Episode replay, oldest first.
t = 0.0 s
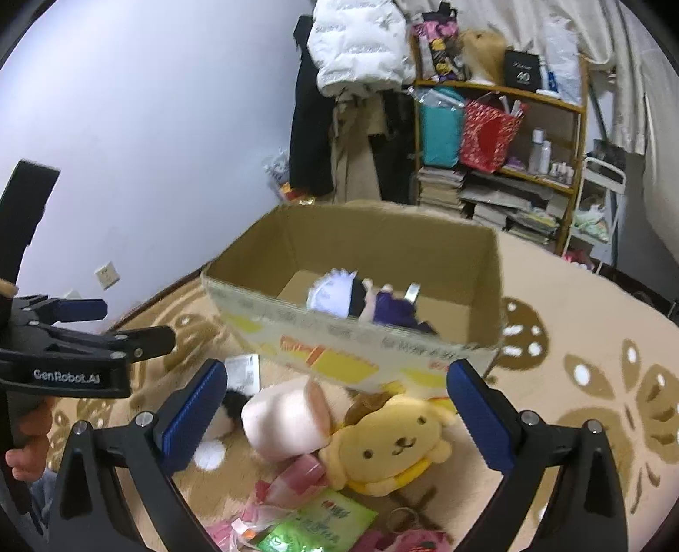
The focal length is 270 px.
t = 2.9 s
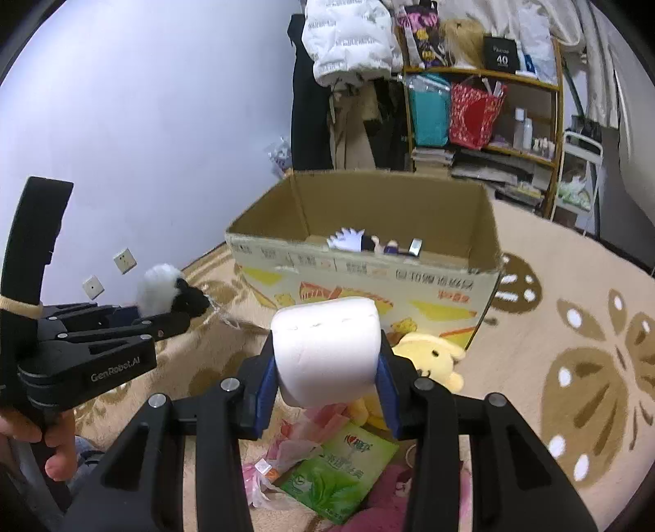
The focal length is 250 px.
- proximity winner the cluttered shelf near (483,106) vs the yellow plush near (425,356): the yellow plush
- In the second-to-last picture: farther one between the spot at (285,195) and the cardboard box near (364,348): the spot at (285,195)
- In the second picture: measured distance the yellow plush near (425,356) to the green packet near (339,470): 11cm
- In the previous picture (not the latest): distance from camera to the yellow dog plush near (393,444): 16cm
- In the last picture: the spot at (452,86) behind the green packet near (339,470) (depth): 56cm
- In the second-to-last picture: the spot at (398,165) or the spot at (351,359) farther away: the spot at (398,165)
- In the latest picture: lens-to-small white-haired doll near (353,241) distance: 28cm
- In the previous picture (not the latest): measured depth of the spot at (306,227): 32cm
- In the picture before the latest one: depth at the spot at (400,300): 28cm
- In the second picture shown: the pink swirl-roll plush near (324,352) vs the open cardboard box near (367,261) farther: the open cardboard box
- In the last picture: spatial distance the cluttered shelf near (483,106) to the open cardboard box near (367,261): 93cm
